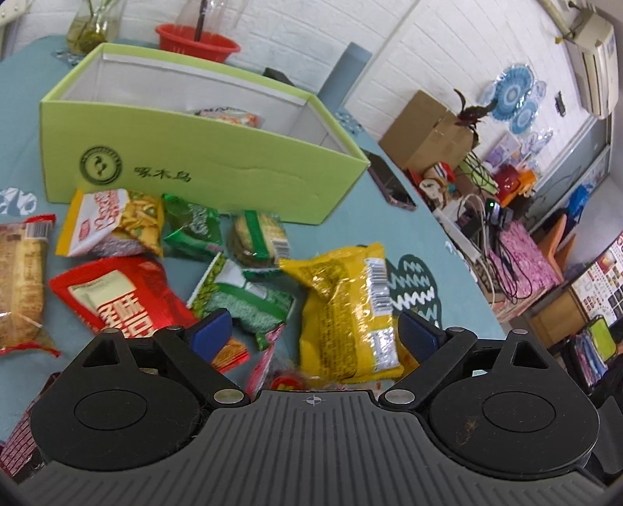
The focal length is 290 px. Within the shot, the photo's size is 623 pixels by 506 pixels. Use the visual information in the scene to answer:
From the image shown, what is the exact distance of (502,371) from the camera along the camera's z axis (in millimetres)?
63

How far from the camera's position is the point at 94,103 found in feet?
0.415

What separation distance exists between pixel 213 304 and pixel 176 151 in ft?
0.367

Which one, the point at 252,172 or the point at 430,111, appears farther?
the point at 430,111

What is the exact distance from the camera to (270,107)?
344mm

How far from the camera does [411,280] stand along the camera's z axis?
13.87 inches

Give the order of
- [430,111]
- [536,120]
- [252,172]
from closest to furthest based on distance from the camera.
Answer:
1. [252,172]
2. [430,111]
3. [536,120]

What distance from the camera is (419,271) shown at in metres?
0.376

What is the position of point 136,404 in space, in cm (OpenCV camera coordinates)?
(-4.3, 3.8, 5.1)

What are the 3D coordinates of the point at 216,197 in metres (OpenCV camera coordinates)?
(-0.086, -0.039, 0.233)

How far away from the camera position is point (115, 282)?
0.430 ft

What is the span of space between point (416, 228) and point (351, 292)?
0.301 m

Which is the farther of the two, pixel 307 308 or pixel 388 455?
pixel 307 308

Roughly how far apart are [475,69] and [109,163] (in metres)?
1.131

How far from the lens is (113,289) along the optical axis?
0.127 m

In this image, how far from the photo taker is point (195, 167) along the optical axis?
0.202 meters

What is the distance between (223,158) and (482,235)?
0.796 metres

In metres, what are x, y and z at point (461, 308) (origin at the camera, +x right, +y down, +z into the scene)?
(0.208, 0.093, 0.377)

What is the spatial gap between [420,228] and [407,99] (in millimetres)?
612

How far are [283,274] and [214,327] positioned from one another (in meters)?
0.131

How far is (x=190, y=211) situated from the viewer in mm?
194

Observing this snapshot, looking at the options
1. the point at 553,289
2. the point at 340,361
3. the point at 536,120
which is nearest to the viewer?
the point at 340,361

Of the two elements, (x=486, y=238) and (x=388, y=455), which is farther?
(x=486, y=238)
